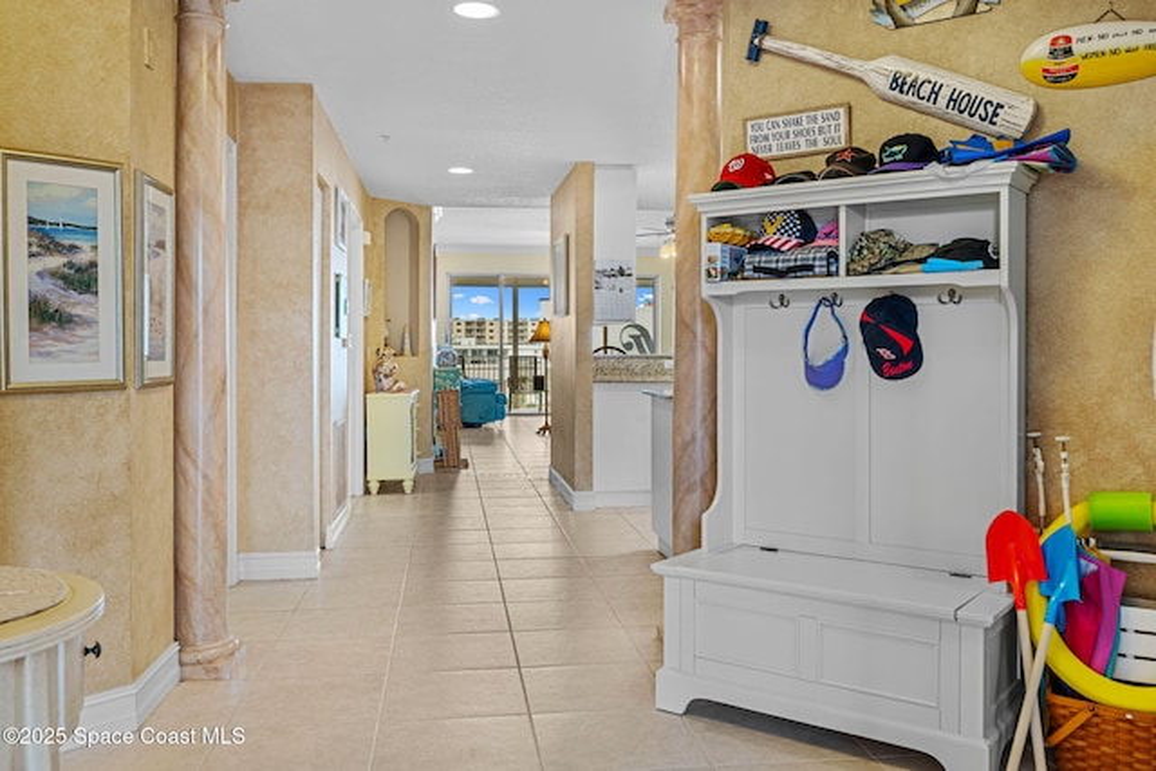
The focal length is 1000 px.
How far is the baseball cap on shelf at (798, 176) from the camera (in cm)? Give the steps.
Edges: (774, 180), (817, 175)
Real size: about 14.0 cm
Apparent size = sqrt((817 - 774)^2 + (180 - 175)^2) = 43 px
Depth = focal length * real size / apparent size = 1000 * 14.0 / 43 = 325.6 cm
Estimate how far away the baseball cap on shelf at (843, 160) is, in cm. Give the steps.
Edges: (819, 173), (875, 167)
Real size: about 17.8 cm
Apparent size = sqrt((875 - 819)^2 + (173 - 167)^2) = 56 px
Depth = focal length * real size / apparent size = 1000 * 17.8 / 56 = 317.9 cm
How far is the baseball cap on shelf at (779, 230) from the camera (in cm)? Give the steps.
Edges: (749, 248), (817, 229)
Real size: about 23.4 cm
Apparent size = sqrt((817 - 749)^2 + (248 - 229)^2) = 71 px
Depth = focal length * real size / apparent size = 1000 * 23.4 / 71 = 329.6 cm
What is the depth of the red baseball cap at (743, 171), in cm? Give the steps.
Edges: (713, 185), (775, 179)
Real size: about 21.2 cm
Apparent size = sqrt((775 - 713)^2 + (185 - 179)^2) = 62 px
Depth = focal length * real size / apparent size = 1000 * 21.2 / 62 = 341.9 cm
